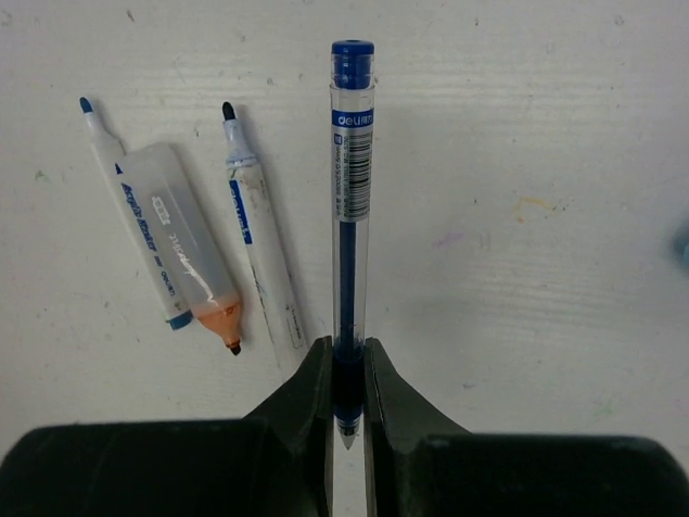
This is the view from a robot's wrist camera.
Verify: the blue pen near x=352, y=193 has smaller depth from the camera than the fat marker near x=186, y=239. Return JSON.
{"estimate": true}

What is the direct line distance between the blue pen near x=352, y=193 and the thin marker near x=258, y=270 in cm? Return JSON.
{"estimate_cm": 10.0}

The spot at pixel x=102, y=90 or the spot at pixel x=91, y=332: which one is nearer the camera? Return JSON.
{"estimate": "spot at pixel x=102, y=90"}

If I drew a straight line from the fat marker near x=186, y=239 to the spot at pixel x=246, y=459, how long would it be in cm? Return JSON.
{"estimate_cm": 16.8}

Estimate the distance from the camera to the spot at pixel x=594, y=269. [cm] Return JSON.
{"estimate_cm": 17.6}

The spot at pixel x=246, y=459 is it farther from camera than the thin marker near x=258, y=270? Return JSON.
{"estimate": false}

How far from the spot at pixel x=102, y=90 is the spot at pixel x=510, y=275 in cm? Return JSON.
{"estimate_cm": 19.7}

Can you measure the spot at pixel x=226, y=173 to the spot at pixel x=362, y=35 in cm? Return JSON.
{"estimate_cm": 8.1}

